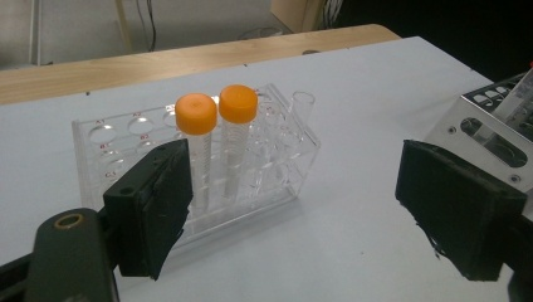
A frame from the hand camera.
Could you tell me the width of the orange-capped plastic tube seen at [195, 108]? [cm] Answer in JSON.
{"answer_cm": 2.0}
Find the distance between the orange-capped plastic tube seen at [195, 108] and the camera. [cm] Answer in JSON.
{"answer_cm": 13.6}
